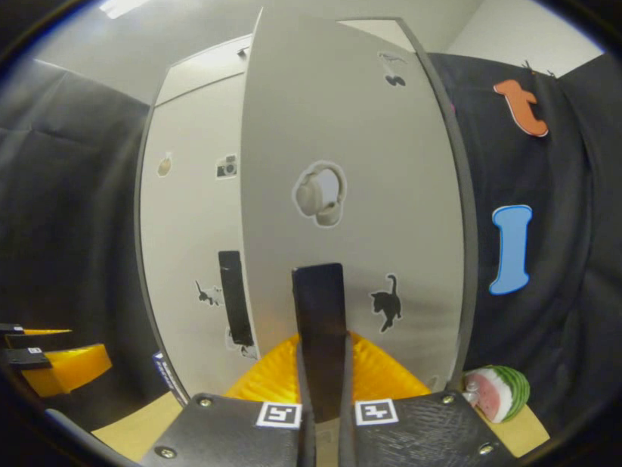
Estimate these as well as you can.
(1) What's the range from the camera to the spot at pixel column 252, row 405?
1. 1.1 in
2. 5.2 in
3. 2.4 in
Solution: 3
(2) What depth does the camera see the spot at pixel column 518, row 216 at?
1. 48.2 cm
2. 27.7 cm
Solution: 1
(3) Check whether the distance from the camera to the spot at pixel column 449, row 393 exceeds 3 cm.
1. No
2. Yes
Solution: 2
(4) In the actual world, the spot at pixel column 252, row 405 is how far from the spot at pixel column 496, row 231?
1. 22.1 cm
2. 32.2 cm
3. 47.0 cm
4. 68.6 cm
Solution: 4
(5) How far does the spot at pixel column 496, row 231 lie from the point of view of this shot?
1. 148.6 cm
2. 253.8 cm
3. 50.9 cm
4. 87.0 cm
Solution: 3
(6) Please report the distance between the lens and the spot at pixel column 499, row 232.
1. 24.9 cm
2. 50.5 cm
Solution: 2
